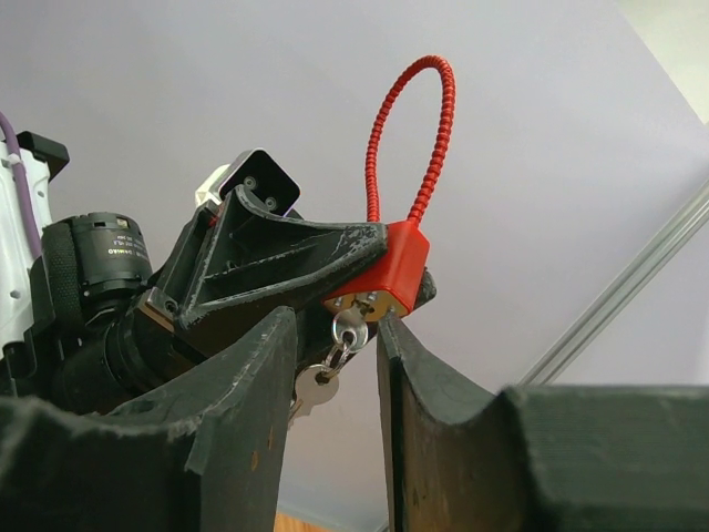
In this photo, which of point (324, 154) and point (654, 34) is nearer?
point (324, 154)

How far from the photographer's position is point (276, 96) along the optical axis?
610mm

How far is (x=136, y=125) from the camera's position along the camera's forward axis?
1.931ft

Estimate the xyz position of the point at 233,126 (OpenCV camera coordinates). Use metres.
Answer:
(-0.157, -0.180, 0.613)

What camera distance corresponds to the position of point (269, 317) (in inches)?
5.31

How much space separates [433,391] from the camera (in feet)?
0.27

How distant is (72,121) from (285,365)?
23.13 inches

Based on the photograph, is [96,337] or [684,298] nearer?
[96,337]

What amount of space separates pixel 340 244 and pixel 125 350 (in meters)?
0.13

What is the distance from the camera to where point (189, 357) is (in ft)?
0.63

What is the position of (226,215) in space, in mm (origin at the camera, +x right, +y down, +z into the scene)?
(-61, -24, 226)

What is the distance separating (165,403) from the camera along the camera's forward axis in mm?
76

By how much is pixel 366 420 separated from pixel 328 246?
0.73 metres

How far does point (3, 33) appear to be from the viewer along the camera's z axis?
523 mm

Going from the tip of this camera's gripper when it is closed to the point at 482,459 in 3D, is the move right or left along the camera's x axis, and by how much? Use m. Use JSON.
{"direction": "right", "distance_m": 0.017}

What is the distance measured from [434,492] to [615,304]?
90.1 centimetres

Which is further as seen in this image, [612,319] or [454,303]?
[612,319]

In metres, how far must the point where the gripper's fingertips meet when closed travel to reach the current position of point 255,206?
0.10

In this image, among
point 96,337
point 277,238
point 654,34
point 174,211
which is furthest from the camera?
point 654,34

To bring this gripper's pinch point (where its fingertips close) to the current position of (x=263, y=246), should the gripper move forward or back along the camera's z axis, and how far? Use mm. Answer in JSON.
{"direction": "forward", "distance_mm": 61}

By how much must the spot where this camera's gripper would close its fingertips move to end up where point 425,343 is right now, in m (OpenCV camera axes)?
(0.127, 0.113, 0.657)

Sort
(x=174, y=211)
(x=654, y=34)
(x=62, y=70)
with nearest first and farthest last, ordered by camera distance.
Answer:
1. (x=62, y=70)
2. (x=174, y=211)
3. (x=654, y=34)

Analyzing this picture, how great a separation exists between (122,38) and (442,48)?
39.7 centimetres

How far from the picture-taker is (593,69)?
26.91 inches

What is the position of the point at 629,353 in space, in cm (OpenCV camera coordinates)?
(46.0, 14.5, 78.9)

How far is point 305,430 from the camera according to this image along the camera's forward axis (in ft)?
2.71

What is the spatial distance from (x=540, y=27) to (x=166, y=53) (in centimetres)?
49.1
